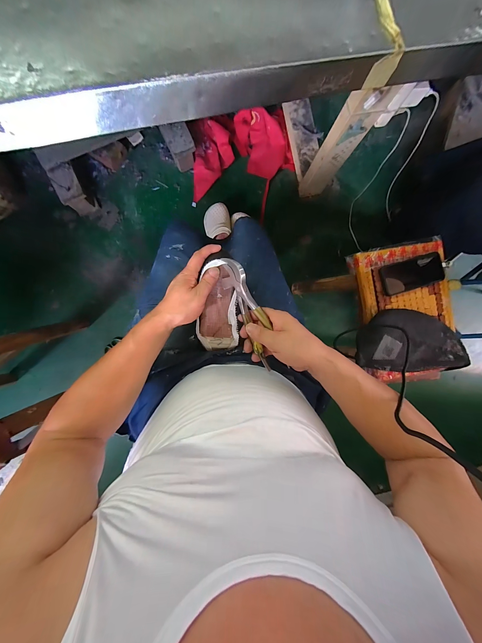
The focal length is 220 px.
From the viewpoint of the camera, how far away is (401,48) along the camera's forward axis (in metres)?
0.337

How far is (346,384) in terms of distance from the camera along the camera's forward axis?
1.028 ft

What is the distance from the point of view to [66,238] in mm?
916

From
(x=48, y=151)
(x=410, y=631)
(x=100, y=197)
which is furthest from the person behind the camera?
(x=100, y=197)

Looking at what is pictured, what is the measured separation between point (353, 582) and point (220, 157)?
3.838 ft

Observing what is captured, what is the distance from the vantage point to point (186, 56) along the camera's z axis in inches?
12.90

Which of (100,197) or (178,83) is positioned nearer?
(178,83)

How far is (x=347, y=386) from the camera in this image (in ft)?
1.031

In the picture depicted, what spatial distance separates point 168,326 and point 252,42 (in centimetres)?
43.2

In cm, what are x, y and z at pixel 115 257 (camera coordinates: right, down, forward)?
(-51.6, -26.4, 92.4)

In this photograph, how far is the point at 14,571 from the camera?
6.15 inches

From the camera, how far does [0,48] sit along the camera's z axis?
0.299 meters

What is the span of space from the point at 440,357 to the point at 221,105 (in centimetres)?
71.9

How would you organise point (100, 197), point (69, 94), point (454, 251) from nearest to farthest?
point (69, 94)
point (454, 251)
point (100, 197)

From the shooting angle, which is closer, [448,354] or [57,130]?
[57,130]

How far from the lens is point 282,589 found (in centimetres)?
15.9

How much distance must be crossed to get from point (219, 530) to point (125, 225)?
1.046m

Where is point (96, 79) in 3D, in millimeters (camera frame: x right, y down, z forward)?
(-199, -334, 310)

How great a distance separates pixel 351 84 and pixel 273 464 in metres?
0.581

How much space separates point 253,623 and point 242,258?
0.502m

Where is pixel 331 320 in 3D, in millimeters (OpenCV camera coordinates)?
(406, -5, 1008)

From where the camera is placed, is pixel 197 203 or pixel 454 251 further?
pixel 197 203

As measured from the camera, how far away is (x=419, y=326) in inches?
21.95
